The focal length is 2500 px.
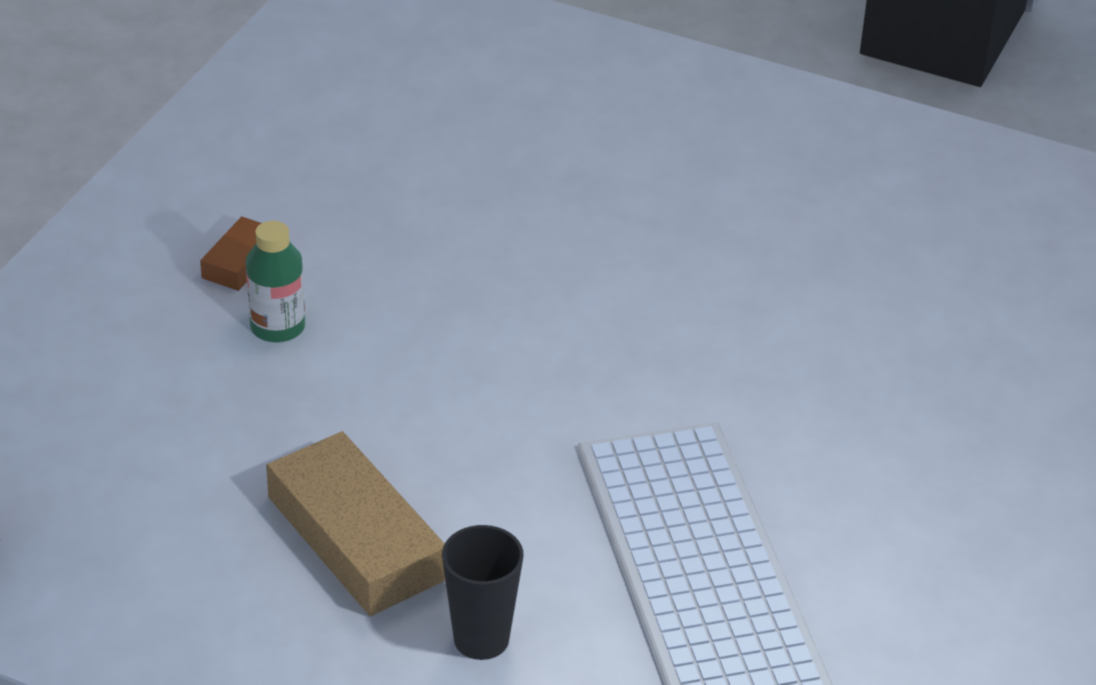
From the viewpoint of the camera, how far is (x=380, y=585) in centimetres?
205.5

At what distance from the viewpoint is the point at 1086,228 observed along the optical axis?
8.162 ft

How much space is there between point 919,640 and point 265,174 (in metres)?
0.851

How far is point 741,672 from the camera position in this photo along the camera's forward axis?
201.7 cm

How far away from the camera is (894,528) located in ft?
7.106

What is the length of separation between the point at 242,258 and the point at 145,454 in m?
0.257

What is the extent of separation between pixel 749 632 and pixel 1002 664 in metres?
0.209

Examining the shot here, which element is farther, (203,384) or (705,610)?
(203,384)

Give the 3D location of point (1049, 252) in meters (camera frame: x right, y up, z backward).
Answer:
(0.493, 0.089, -2.458)

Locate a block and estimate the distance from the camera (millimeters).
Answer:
(230, 255), 2384 millimeters

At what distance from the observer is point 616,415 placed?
2264 mm

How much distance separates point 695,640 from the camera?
2.040m

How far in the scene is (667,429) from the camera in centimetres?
223.2

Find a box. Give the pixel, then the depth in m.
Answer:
[356,522], 2.096 m

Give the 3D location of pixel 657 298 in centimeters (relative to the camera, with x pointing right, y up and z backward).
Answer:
(10.4, 4.2, -238.9)

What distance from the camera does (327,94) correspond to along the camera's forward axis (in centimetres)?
262.2

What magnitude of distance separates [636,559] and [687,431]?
0.165 m

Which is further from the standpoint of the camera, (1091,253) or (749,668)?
(1091,253)

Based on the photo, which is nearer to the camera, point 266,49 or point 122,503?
point 122,503
